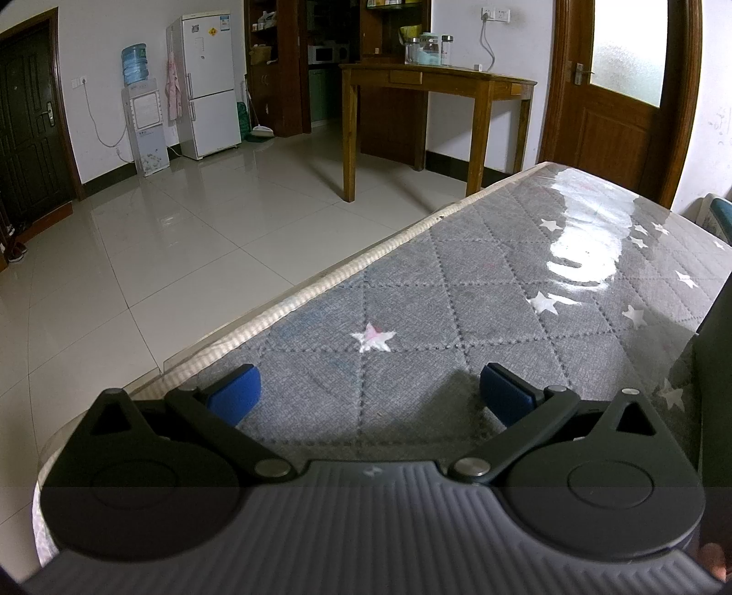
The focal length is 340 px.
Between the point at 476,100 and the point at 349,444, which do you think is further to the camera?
the point at 476,100

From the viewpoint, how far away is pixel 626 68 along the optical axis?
129.0 centimetres

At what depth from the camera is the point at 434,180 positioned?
7.367ft

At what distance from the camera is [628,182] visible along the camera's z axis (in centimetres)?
162.5

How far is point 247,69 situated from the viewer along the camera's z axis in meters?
3.02

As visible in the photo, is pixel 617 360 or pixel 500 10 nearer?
pixel 617 360

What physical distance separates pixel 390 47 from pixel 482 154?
1.68 meters

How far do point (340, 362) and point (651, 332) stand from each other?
19.6 cm

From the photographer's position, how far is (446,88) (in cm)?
118.4

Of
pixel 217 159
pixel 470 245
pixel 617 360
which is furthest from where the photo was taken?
pixel 217 159

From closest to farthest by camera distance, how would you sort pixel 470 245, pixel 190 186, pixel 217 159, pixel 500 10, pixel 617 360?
1. pixel 617 360
2. pixel 470 245
3. pixel 500 10
4. pixel 190 186
5. pixel 217 159

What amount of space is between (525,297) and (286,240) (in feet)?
4.76

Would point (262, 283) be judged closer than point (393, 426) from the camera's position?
No

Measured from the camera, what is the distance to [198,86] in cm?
236.4

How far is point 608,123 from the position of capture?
5.044 ft

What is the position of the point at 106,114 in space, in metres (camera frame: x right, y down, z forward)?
(-2.443, -1.586, 2.092)

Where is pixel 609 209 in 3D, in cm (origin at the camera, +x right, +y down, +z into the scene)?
(27.9, -9.2, 32.6)

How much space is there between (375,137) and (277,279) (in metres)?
1.78

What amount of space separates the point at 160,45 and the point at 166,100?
23.95 inches

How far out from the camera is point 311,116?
346.5 centimetres

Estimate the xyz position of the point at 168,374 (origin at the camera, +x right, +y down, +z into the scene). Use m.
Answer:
(-0.104, 0.044, 0.147)

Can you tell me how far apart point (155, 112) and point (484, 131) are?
9.326 ft

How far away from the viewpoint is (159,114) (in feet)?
7.79
